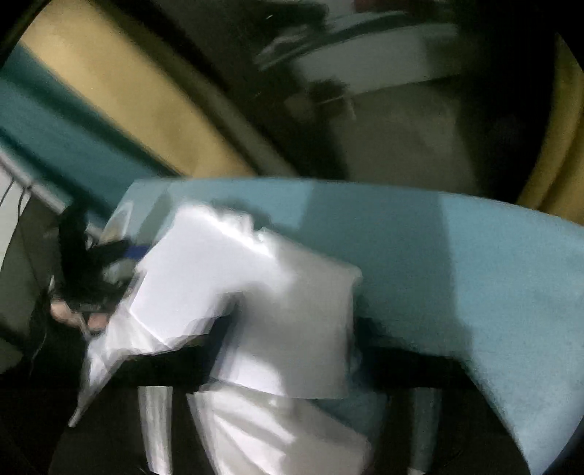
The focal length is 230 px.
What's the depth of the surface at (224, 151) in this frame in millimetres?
372
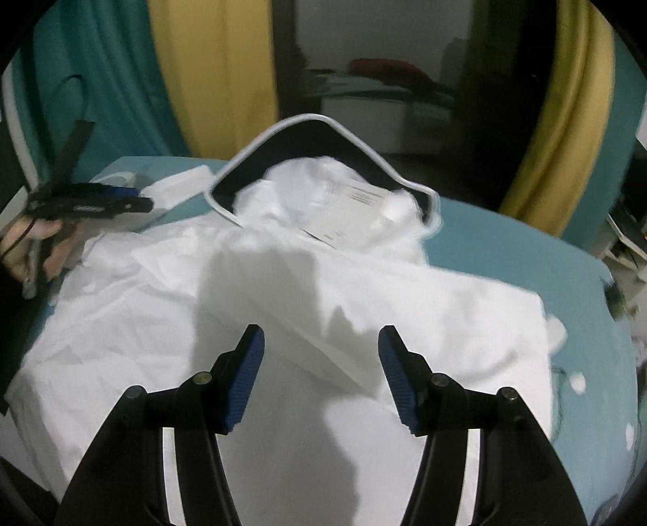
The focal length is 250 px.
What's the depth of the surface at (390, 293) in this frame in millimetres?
204
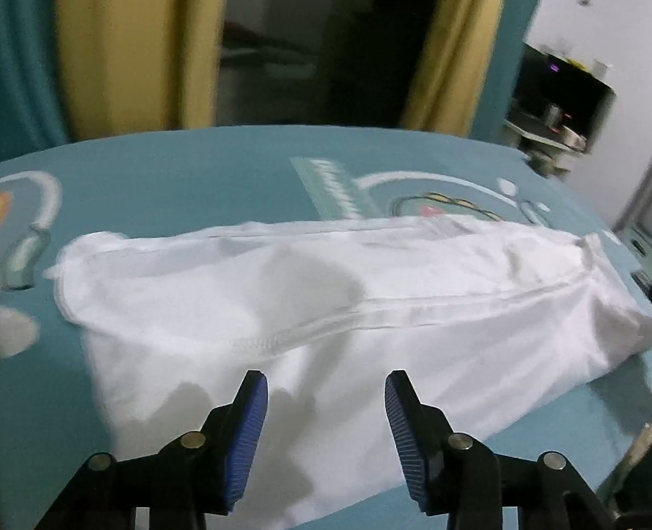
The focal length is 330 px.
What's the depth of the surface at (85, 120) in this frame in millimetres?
387
